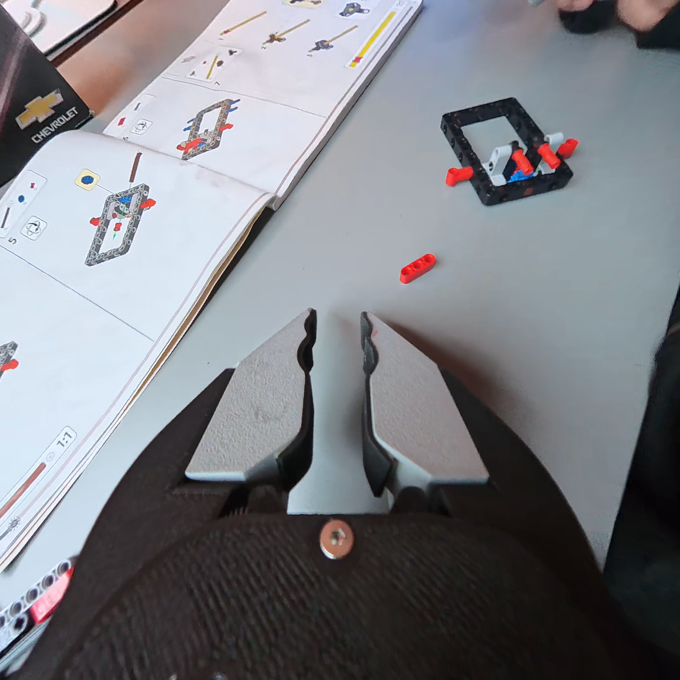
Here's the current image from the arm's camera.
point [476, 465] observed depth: 0.07 m.
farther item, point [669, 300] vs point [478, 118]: Point [478, 118].
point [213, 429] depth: 0.07 m.
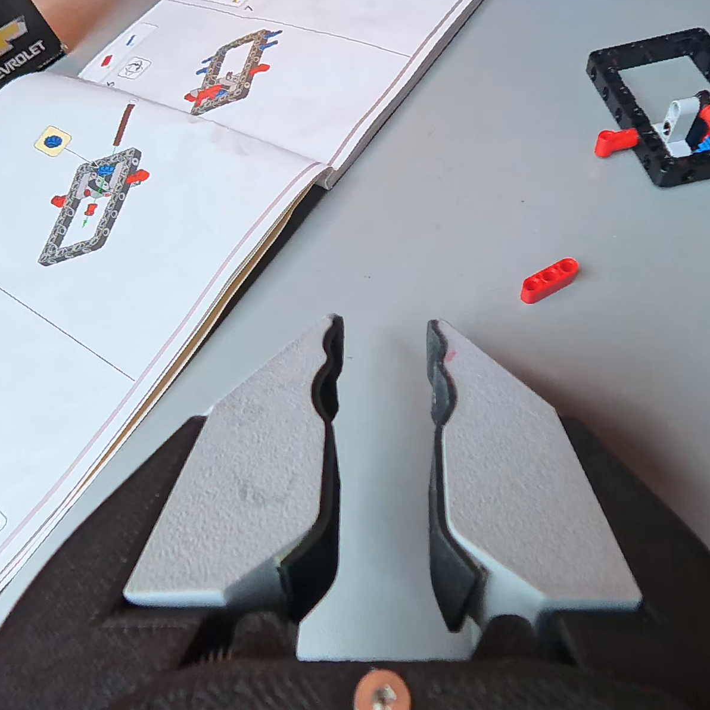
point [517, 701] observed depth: 0.05 m.
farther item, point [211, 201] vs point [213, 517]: Point [211, 201].
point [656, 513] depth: 0.07 m.
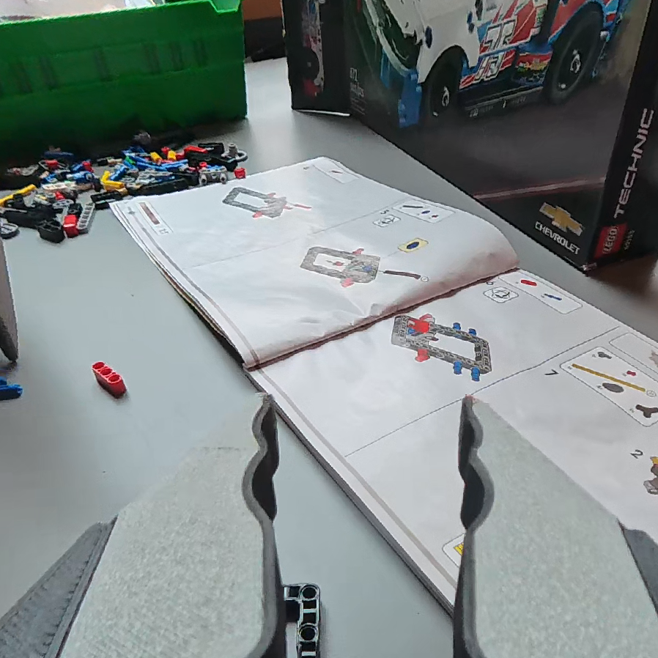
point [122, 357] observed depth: 0.34 m.
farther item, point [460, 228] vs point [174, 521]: Point [460, 228].
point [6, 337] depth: 0.34 m.
